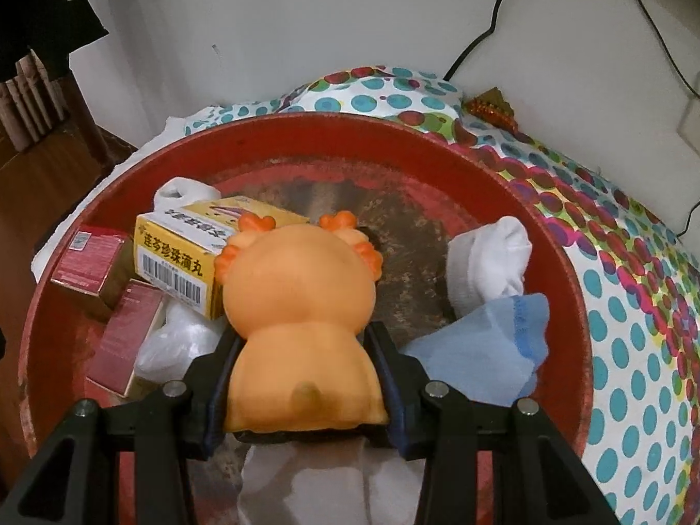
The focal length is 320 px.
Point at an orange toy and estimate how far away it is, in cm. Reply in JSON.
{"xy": [300, 292], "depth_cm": 9.0}
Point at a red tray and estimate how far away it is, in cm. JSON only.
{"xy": [412, 188], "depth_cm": 23.4}
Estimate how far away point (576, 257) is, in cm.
18.6
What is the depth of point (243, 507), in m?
0.084
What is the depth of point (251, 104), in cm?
54.8
